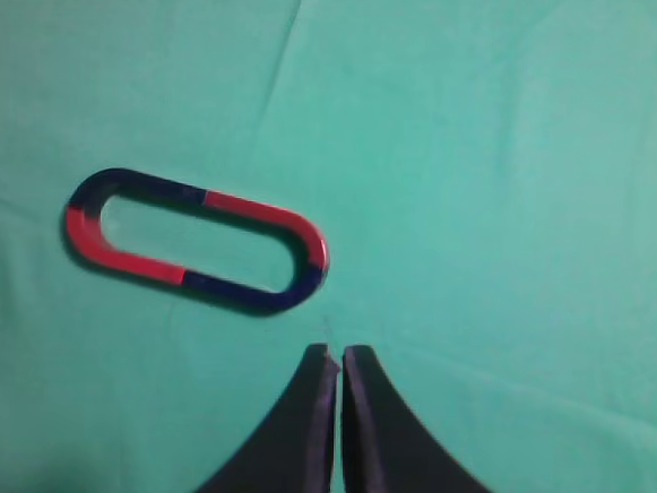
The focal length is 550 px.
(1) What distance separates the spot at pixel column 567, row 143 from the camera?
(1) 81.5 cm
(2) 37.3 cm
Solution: 2
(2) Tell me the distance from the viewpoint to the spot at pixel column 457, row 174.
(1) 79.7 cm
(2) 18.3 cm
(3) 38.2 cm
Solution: 3
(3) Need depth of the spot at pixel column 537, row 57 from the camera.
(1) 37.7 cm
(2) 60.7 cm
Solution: 1
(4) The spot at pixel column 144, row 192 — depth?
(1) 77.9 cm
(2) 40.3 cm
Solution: 2
